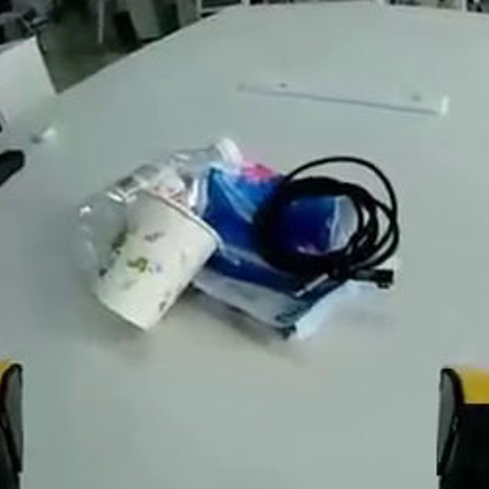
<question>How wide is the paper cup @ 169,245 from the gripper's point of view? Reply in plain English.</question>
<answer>Just about 2.0 inches.</answer>
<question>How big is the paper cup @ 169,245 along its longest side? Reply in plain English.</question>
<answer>around 3.2 inches</answer>
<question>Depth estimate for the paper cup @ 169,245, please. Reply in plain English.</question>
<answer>10.2 inches.</answer>
